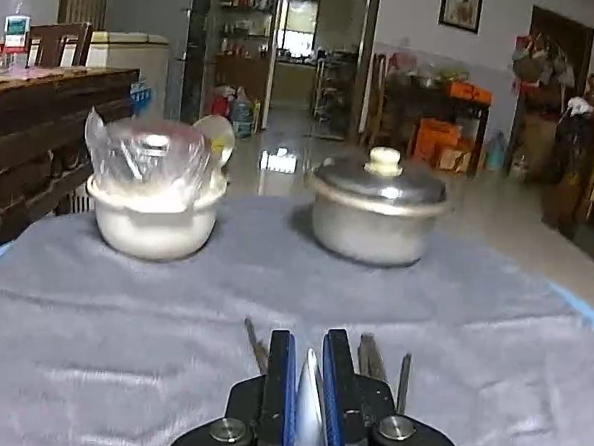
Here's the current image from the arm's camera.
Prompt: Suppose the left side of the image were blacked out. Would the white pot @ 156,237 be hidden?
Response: yes

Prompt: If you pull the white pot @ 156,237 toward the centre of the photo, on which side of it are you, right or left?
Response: right

